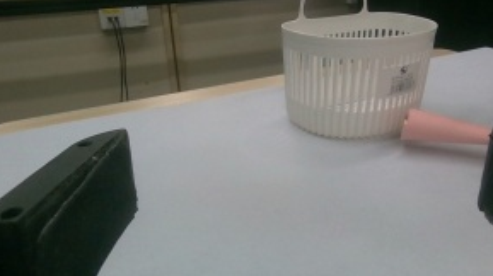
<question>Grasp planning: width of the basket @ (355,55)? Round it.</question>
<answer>approximately 0.16 m</answer>
